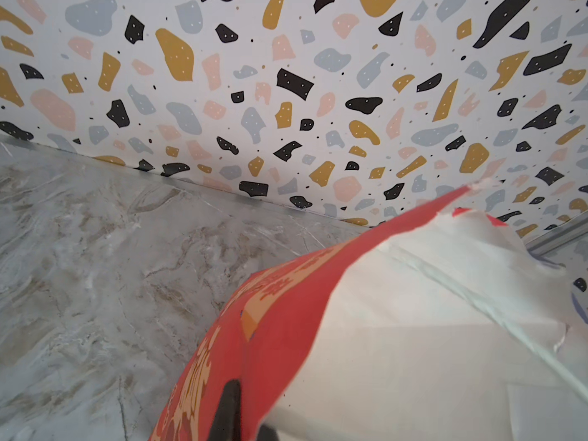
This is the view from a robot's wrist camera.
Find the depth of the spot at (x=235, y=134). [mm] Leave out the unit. 448
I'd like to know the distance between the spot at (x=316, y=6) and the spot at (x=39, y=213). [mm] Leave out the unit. 430
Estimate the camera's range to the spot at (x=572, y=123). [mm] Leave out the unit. 513
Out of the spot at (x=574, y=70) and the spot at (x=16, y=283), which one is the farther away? spot at (x=574, y=70)
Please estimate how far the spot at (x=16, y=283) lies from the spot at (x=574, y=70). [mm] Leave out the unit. 752
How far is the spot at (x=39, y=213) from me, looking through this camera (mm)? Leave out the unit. 332
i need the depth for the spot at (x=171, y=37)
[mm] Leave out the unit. 338
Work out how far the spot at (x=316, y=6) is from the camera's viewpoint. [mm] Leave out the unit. 344
